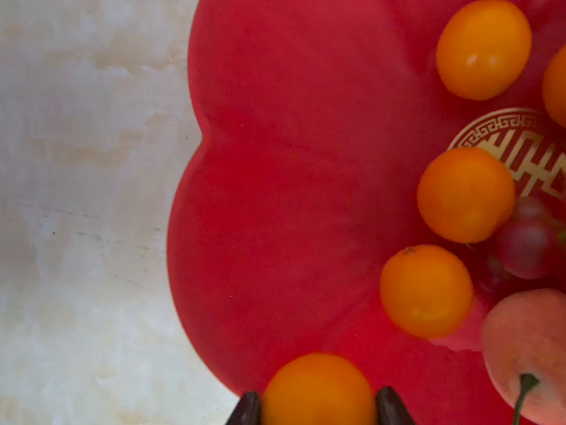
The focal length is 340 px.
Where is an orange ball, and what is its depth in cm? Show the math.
Location: (465, 192)
Endpoints: (432, 161), (497, 227)
Span in the image = √((497 − 432)² + (227 − 161)²) = 93 px
Actual span ≈ 3.0 cm
Distance = focal length × actual span / span in the image = 340 × 3.0 / 93 = 11.0 cm
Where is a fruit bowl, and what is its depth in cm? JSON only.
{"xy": [326, 109], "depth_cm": 14.6}
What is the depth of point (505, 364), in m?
0.109
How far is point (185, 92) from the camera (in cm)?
17.6
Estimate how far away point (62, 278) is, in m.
0.189
